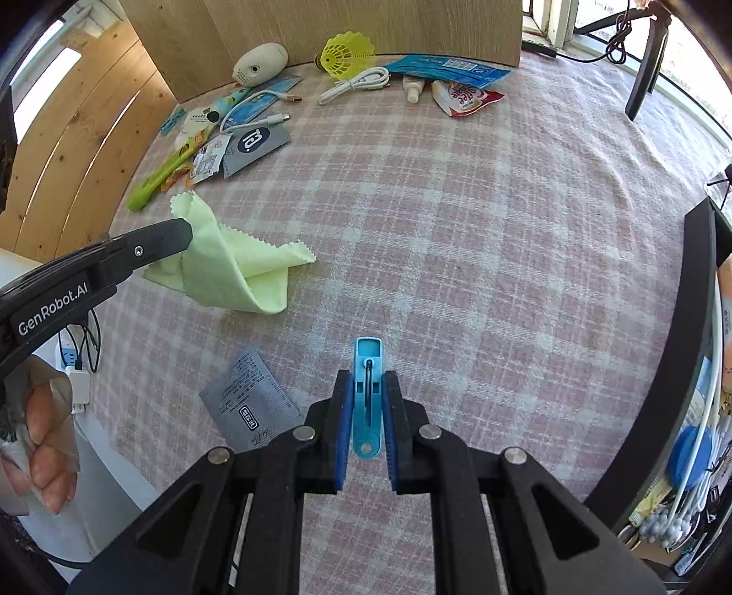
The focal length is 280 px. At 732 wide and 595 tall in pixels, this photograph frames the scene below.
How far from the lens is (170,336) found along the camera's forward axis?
0.723 feet

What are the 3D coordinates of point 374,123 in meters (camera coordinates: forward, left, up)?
(0.211, -0.006, 0.160)

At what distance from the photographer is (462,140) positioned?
0.618 feet

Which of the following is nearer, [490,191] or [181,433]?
[490,191]

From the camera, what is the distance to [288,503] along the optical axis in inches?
1.96

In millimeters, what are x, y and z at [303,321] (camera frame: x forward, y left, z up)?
(189, 44, -11)

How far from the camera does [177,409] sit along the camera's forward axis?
205 millimetres

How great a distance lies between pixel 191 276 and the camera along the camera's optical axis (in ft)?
0.44

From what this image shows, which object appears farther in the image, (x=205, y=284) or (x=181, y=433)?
(x=181, y=433)

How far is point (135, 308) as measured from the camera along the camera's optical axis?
0.24 metres

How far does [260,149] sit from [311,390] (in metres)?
0.23

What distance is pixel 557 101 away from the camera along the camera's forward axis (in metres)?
0.17

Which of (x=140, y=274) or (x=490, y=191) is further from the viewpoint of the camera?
(x=140, y=274)

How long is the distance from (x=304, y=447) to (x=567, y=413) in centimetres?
16.2

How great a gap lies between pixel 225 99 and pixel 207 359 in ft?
1.02

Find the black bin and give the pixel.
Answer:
(686,366)

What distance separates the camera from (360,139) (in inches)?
8.26

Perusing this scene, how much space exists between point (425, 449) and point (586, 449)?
0.15m
